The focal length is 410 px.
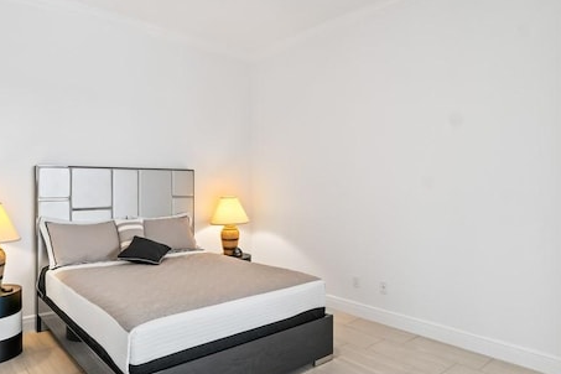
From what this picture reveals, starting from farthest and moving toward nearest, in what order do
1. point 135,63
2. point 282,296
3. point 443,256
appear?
point 135,63 → point 443,256 → point 282,296

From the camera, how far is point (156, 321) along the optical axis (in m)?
2.10

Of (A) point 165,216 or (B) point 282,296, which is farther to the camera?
(A) point 165,216

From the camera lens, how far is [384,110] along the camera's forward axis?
3.81 meters

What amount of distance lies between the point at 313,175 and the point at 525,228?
6.78 ft

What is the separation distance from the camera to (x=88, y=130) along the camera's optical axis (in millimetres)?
3879

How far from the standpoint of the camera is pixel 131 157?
4.18 m

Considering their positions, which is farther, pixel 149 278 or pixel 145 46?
pixel 145 46

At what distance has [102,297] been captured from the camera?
2458 mm

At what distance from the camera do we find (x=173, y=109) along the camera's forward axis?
178 inches

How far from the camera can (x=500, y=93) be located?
3.10 meters

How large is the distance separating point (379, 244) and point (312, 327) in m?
1.31

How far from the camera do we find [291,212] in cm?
473

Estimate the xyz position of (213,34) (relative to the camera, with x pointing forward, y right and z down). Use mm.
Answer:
(4559, -740, -1681)

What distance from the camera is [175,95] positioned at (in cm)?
452

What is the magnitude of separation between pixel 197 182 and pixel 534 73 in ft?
10.9

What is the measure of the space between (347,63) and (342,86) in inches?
8.5

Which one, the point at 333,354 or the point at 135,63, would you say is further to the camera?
the point at 135,63

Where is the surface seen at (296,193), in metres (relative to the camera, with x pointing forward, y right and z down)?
(4.68, 0.18, 0.08)

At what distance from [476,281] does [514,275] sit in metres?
0.28

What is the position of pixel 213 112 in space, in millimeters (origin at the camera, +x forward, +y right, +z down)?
(4874, -793, -883)

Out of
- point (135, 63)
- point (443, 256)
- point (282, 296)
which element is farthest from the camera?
point (135, 63)

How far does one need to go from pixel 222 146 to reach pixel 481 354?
11.0 ft
